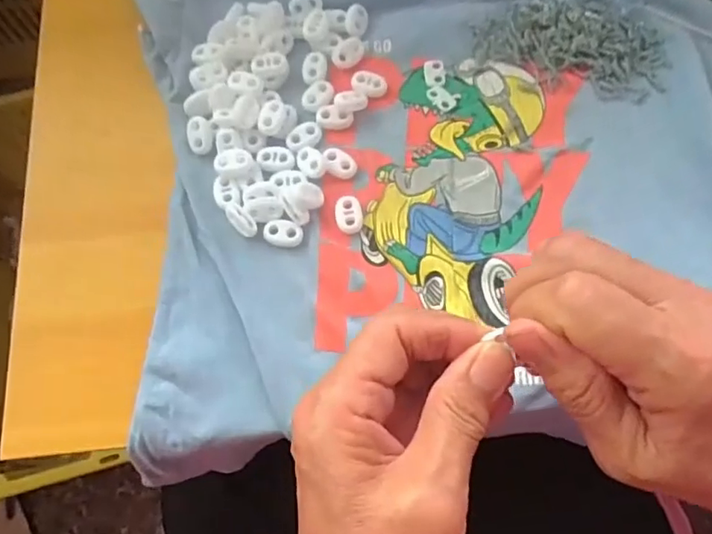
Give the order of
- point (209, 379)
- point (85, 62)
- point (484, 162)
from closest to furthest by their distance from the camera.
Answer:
point (209, 379)
point (484, 162)
point (85, 62)

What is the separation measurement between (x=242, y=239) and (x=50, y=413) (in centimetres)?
15.0

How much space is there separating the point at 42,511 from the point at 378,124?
0.739m

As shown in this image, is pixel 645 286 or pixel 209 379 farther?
pixel 209 379

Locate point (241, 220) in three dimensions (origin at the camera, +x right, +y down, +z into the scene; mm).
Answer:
(-65, -26, 320)

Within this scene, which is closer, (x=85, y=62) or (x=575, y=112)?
(x=575, y=112)

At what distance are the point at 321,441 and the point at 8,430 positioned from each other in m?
0.213

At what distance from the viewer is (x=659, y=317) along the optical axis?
0.183 meters

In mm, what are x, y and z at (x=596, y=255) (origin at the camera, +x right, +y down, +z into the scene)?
(84, -4, 198)

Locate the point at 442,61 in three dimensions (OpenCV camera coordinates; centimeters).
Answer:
(5.4, -12.9, 35.9)

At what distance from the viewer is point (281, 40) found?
36.1 cm

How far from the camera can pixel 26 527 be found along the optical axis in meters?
0.770

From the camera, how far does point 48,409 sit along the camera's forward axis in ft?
1.079

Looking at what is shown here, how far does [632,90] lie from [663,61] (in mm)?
31

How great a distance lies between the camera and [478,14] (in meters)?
0.364

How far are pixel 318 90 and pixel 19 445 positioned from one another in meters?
0.264

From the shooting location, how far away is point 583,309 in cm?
18.3

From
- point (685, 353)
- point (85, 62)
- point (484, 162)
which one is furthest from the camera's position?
point (85, 62)

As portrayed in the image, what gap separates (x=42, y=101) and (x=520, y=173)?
0.299 metres

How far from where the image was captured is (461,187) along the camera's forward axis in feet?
1.090

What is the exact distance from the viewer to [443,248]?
320 millimetres

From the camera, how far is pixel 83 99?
14.85 inches

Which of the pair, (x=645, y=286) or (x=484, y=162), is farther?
(x=484, y=162)
